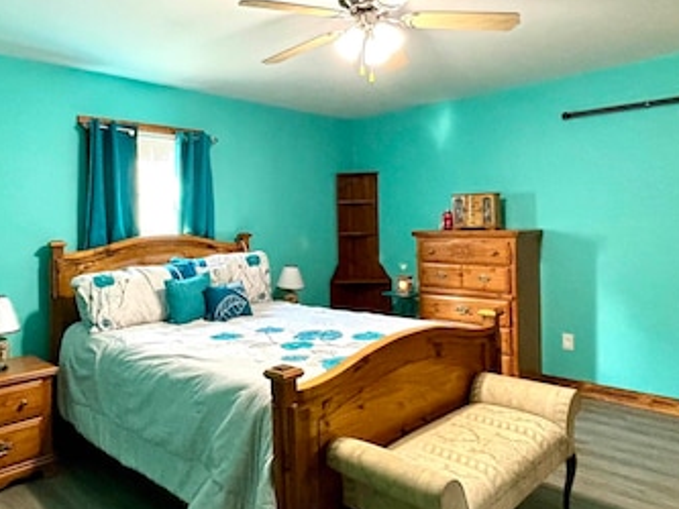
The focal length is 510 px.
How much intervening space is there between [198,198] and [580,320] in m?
3.08

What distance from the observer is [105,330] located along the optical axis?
9.43ft

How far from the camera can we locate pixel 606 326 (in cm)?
405

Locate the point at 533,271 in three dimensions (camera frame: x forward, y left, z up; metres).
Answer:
(4.25, -1.49, -0.12)

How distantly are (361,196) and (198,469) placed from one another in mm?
3707

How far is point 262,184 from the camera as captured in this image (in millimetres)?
4477

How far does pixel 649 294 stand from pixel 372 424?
2712mm

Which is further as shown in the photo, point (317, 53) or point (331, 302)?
point (331, 302)

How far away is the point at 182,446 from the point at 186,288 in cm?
132

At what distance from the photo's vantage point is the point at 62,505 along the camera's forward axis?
8.02 ft

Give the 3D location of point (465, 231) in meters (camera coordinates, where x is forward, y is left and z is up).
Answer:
(4.19, -0.97, 0.20)

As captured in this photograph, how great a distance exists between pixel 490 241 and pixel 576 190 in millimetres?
764

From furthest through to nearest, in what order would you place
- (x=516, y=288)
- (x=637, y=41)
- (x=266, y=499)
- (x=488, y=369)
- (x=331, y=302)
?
(x=331, y=302), (x=516, y=288), (x=637, y=41), (x=488, y=369), (x=266, y=499)

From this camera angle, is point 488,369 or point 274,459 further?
point 488,369

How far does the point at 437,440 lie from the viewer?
6.98 ft

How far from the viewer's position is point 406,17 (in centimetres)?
214

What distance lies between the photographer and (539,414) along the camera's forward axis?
2.38m

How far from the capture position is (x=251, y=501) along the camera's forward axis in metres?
1.81

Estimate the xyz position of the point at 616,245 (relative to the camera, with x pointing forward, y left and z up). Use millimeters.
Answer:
(3962, -1971, 87)

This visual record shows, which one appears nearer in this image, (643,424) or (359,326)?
(359,326)

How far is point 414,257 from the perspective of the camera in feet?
16.7

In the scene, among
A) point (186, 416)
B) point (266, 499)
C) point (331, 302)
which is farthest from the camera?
point (331, 302)

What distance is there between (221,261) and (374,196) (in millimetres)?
2158
